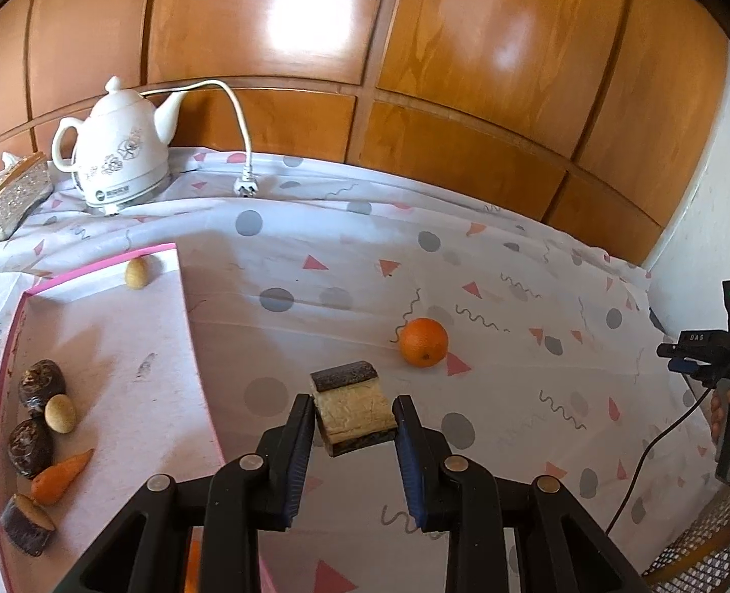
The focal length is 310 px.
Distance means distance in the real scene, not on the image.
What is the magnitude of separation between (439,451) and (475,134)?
49.1cm

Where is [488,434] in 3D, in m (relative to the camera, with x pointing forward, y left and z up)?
(0.212, -0.098, -0.105)

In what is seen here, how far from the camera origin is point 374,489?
0.164 meters

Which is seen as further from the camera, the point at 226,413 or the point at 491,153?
the point at 491,153

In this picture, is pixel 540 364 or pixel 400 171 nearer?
pixel 540 364

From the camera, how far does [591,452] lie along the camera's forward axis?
0.691ft

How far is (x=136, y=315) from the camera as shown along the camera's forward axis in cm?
21.1

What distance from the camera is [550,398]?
0.254 metres

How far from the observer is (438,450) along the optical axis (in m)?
0.080

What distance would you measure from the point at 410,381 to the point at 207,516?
0.200 metres

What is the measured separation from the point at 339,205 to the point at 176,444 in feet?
1.008

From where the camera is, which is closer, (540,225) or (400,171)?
(400,171)

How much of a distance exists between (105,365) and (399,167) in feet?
1.549

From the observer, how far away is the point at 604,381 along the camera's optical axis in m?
0.289

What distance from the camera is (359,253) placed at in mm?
343

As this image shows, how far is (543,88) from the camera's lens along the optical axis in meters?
0.355

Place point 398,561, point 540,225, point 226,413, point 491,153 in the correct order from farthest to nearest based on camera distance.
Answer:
point 540,225, point 491,153, point 226,413, point 398,561

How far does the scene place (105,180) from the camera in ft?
0.934

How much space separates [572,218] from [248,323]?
23.89 inches

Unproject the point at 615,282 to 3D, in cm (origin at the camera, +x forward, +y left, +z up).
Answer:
(44.5, -47.2, 3.7)

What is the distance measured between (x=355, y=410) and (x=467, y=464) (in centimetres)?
4.4

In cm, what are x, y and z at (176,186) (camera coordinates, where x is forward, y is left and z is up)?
(38.5, 27.8, 17.2)

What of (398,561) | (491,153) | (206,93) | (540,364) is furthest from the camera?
(491,153)
